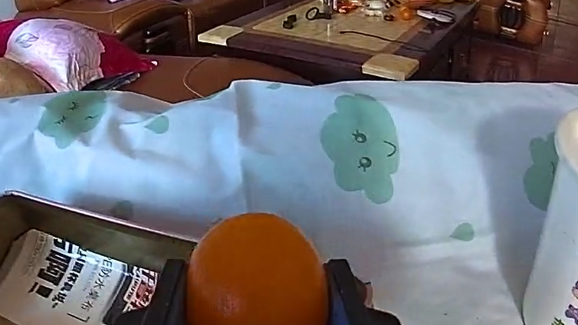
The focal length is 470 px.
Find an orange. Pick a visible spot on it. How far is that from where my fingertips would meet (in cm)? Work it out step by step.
Where the fingertips would meet: at (256, 281), depth ≈ 12.9 cm
Orange: at (257, 286), depth ≈ 10.0 cm
Forward = object depth - fingertip depth = 10.0 - 12.9 = -2.9 cm
Right of the fingertips ≈ 0.0 cm
Down from the fingertips ≈ -0.7 cm
Total distance = √(forward² + right² + down²) = √((-2.9)² + 0.0² + (-0.7)²) = 3.0 cm
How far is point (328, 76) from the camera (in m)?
1.437
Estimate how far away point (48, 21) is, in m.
1.347
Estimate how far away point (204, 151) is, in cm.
25.8
